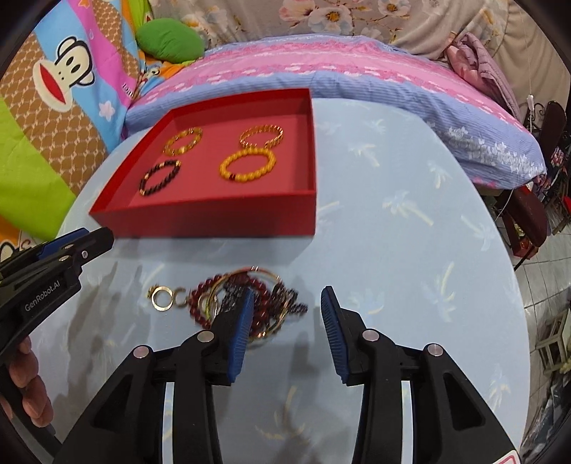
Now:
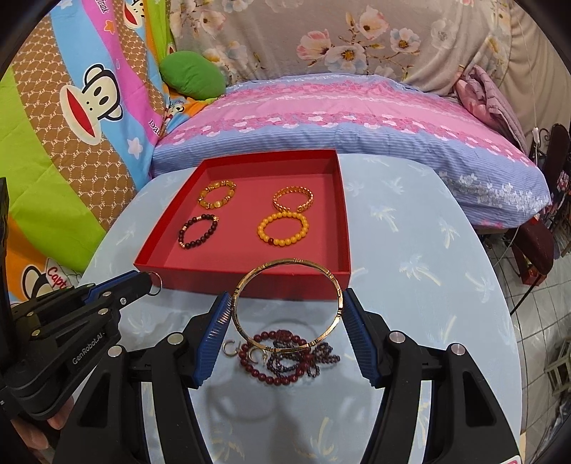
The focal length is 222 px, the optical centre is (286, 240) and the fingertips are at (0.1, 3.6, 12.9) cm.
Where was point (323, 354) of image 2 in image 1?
[286, 301]
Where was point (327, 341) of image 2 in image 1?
[292, 287]
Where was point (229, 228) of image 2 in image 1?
[192, 171]
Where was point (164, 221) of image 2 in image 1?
[124, 168]
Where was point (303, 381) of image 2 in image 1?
[262, 336]
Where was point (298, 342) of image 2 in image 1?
[256, 286]
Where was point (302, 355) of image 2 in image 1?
[259, 302]
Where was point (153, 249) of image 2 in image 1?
[111, 197]
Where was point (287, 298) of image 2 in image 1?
[246, 234]
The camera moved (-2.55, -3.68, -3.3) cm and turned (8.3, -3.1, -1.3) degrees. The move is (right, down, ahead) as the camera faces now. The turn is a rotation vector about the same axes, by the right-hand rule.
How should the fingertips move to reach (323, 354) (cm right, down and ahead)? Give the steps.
In image 1: (286, 301)
Lens distortion: too large to triangulate
Depth ≈ 17.6 cm
Right of the camera ≈ 3.3 cm
Down from the camera ≈ 10.1 cm
From the fingertips = (right, down, depth) - fingertips = (3.3, 10.1, 17.6) - (0.1, 3.6, 12.9) = (3.2, 6.5, 4.7) cm
Would closing now pinch that exact spot? no
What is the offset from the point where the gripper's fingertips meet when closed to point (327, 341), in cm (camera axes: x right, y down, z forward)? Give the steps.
In image 1: (292, 287)
Lens distortion: too large to triangulate
Depth ≈ 19.1 cm
Right of the camera ≈ 3.8 cm
Down from the camera ≈ 9.6 cm
From the fingertips = (right, down, depth) - fingertips = (3.8, 9.6, 19.1) - (0.1, 3.6, 12.9) = (3.7, 6.0, 6.2) cm
Would closing now pinch that exact spot? no
